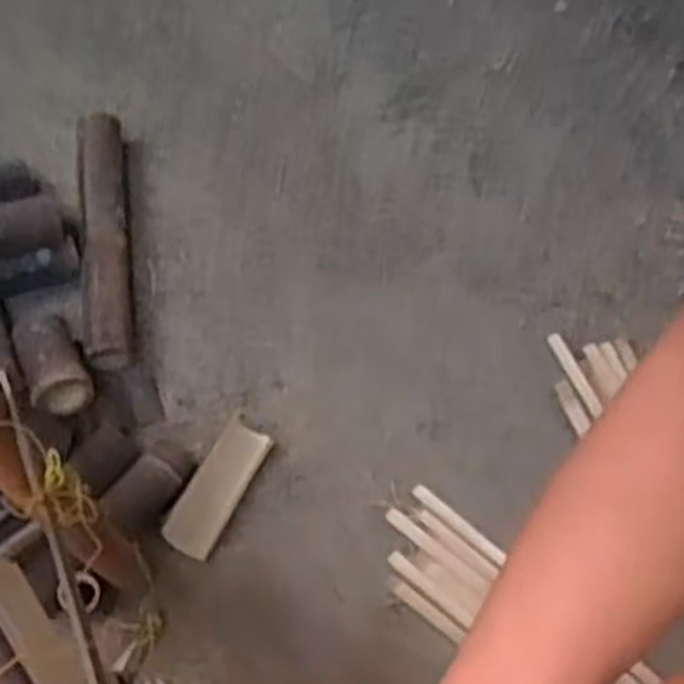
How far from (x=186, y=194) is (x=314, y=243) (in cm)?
22.7

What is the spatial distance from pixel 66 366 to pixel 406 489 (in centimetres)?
52.9

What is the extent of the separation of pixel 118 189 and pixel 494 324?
666mm

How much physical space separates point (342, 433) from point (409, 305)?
29.0 cm

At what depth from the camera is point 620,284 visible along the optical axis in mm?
1819

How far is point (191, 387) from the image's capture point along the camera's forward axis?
1.643 metres

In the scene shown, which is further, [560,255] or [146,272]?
[560,255]

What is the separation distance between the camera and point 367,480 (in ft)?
5.238

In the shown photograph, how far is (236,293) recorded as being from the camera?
1746 mm

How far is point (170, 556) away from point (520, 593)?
107.4 cm

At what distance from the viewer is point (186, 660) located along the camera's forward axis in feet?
4.638

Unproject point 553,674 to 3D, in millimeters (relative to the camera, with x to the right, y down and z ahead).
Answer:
(86, 135, 435)

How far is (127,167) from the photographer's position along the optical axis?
5.753ft

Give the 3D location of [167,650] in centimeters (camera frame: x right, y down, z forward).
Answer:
(-23.7, 42.0, 141.6)

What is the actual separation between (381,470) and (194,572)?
0.310 meters

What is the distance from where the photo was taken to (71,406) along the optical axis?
1.559m

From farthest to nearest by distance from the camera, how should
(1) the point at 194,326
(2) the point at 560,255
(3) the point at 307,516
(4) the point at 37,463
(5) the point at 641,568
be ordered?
(2) the point at 560,255
(1) the point at 194,326
(3) the point at 307,516
(4) the point at 37,463
(5) the point at 641,568

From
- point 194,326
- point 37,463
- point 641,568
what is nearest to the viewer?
point 641,568

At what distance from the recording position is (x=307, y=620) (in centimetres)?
147.4

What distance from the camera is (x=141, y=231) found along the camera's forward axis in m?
1.743

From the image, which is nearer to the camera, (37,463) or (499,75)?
(37,463)

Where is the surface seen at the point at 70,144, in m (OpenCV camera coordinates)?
(-0.450, -0.324, 1.791)

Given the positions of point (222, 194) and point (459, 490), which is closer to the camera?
point (459, 490)
